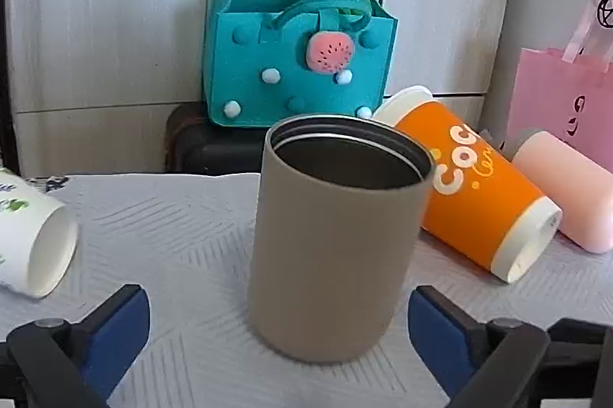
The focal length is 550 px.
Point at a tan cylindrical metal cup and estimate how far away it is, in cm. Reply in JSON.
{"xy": [335, 242], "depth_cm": 21.8}
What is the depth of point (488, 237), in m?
0.32
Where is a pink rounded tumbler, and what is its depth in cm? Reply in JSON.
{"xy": [574, 191], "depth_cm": 36.4}
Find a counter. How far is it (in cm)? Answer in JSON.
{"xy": [185, 375], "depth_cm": 24.0}
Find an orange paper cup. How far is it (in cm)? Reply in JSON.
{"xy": [478, 191], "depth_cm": 32.3}
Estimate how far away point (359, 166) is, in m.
0.26
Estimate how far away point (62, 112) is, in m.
0.93
